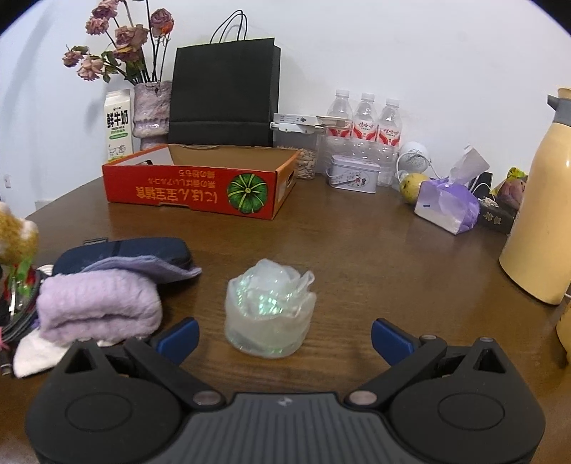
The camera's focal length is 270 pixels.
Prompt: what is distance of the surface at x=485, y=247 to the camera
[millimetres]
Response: 373 millimetres

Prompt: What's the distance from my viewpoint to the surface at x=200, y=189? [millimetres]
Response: 363 millimetres

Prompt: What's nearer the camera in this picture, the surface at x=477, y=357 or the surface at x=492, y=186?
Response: The surface at x=477, y=357

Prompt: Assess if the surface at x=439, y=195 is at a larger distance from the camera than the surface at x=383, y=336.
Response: Yep

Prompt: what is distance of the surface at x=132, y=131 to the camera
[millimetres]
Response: 549 millimetres

